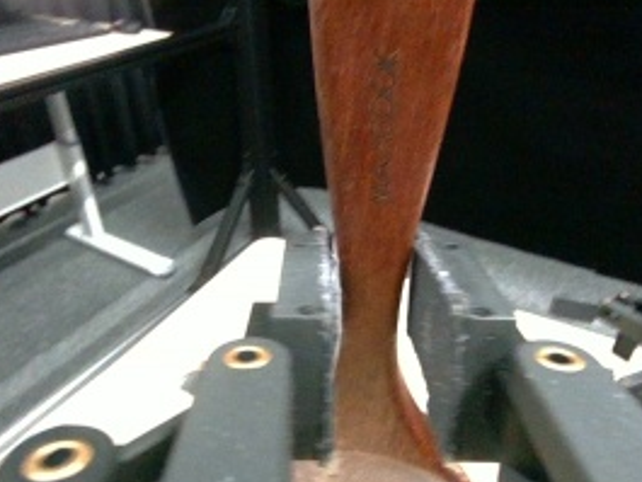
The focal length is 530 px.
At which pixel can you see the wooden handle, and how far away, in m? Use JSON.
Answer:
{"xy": [381, 134], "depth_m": 0.082}

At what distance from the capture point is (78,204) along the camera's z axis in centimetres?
190.8

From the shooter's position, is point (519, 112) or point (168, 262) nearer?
point (519, 112)

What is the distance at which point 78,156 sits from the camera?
5.802 feet

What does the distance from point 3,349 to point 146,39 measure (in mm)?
995

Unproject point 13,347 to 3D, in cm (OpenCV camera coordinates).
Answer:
(-91.5, 31.7, 156.1)

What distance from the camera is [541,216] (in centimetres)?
144.2

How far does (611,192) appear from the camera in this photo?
131.1 cm

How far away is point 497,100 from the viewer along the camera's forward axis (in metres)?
1.357

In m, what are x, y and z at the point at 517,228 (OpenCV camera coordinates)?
(0.562, -0.035, 1.499)

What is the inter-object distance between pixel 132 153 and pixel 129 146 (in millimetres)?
43

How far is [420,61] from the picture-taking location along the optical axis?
7.7cm

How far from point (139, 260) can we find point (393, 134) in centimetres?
191.6

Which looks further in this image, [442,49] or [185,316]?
[185,316]

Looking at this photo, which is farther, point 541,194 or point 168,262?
point 168,262

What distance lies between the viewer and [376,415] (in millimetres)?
100

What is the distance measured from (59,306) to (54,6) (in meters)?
1.010

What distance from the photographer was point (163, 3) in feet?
4.640
